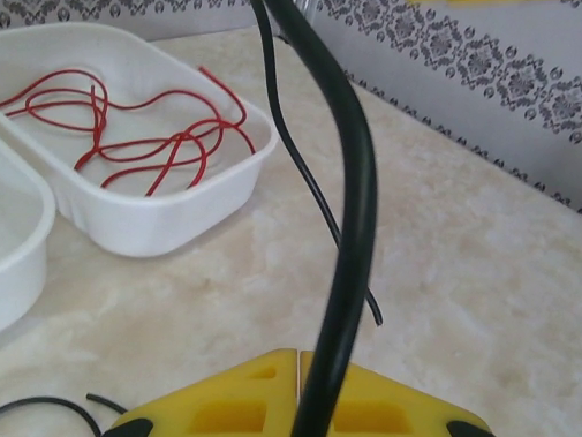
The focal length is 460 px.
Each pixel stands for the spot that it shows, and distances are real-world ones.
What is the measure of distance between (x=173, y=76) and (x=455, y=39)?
1.280ft

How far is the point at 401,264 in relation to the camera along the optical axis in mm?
368

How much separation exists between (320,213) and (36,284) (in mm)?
221

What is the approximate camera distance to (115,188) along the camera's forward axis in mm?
351

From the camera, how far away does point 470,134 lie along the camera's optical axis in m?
0.625

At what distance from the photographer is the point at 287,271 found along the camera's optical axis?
0.334 metres

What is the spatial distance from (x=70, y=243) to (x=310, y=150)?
0.809ft

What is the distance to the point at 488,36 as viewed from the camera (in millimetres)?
563

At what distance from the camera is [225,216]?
34.6 centimetres

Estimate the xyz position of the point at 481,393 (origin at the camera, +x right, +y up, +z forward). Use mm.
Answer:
(124, -114, 294)

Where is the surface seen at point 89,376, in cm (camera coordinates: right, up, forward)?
(-10.8, -8.5, 24.5)

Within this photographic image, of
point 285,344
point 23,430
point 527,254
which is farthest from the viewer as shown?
point 527,254

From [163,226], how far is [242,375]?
0.710ft

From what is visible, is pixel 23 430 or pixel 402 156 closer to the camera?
pixel 23 430

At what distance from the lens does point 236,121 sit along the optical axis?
1.251 feet

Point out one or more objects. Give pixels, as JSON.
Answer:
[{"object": "black cable", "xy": [355, 217]}]

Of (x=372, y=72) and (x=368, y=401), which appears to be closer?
(x=368, y=401)

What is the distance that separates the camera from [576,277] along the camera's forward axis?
409 millimetres
